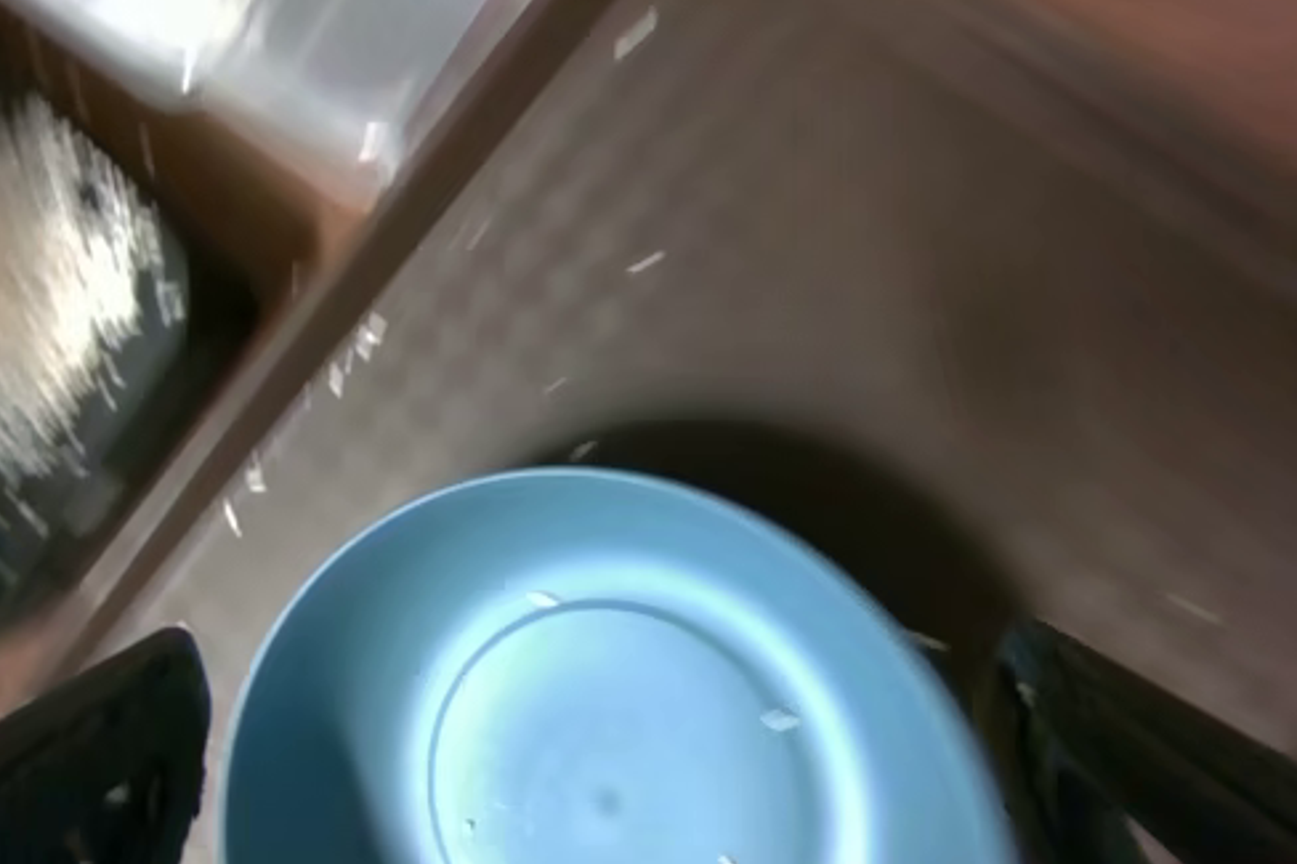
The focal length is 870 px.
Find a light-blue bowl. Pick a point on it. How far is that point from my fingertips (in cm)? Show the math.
Where the fingertips would meet: pixel (580, 701), depth ≈ 9.5 cm
Light-blue bowl: pixel (575, 681), depth ≈ 26.2 cm
Ahead = object depth − fingertip depth = 26.2 − 9.5 = 16.7 cm
Right of the fingertips ≈ -0.2 cm
Down from the fingertips ≈ 5.6 cm
Total distance = √(ahead² + right² + down²) = √(16.7² + (-0.2)² + 5.6²) = 17.6 cm
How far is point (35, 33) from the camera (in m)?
0.336
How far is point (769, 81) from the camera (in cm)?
26.0
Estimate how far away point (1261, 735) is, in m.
0.218
